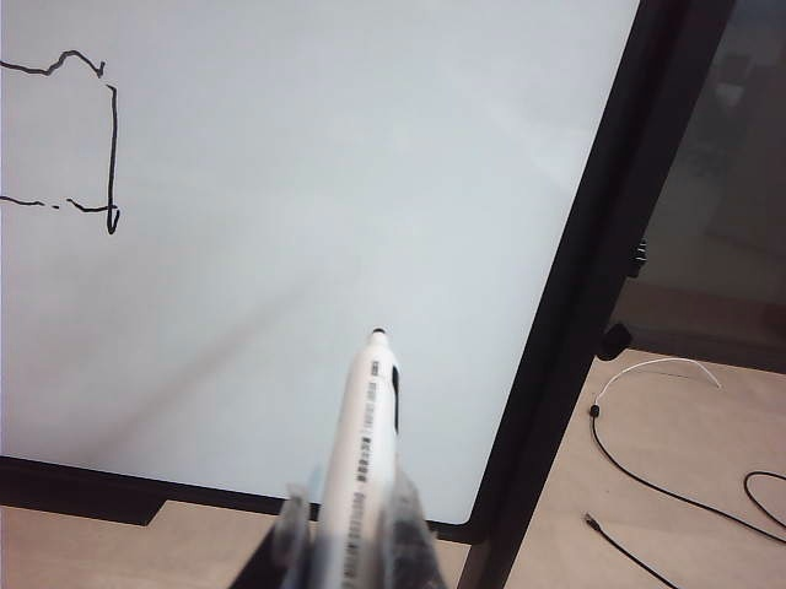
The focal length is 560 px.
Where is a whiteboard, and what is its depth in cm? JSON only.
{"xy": [370, 147], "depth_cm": 28.6}
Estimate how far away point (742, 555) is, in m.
1.35
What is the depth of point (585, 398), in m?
1.85
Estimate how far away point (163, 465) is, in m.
0.38
